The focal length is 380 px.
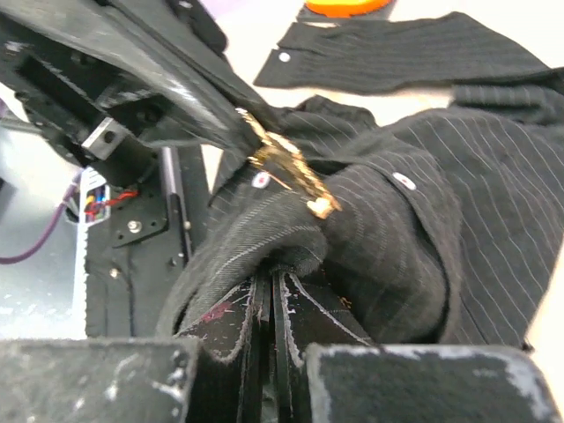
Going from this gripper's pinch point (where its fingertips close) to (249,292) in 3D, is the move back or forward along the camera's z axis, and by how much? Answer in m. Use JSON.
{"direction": "back", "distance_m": 0.044}

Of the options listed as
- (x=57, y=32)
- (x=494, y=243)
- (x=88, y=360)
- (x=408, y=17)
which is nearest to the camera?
(x=88, y=360)

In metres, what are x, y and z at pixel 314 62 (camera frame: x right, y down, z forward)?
(0.040, -0.184, 0.470)

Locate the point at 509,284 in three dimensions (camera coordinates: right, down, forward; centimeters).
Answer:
(15.5, 4.9, 25.6)

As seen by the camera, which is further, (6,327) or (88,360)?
(6,327)

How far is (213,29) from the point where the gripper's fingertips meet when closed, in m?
0.104

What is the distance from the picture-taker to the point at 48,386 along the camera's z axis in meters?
0.031

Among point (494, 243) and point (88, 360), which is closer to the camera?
point (88, 360)

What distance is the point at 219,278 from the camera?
0.111 meters

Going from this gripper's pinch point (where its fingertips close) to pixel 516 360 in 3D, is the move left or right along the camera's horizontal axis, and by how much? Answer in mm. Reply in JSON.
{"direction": "right", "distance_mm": 25}

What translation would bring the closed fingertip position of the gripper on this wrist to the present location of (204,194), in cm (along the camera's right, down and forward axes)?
(-8.4, -4.1, 28.3)

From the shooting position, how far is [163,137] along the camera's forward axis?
0.156 meters

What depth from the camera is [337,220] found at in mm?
141

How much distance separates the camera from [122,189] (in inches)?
17.45

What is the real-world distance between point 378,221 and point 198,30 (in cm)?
10.8

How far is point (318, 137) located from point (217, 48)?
9.29 inches

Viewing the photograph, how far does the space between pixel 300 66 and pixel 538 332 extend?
0.373 metres

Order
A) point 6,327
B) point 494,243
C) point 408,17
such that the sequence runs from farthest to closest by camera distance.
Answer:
1. point 408,17
2. point 6,327
3. point 494,243

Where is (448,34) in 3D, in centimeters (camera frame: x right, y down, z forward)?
(18.9, -20.1, 43.3)

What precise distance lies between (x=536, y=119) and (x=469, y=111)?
0.071m

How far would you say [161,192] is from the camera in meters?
0.429

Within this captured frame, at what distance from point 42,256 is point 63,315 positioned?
9.3 centimetres

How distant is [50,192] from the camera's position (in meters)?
0.499

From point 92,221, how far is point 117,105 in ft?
1.123

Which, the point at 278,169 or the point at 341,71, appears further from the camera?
the point at 341,71

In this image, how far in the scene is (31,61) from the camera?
0.461 feet

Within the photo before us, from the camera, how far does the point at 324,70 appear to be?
458 mm
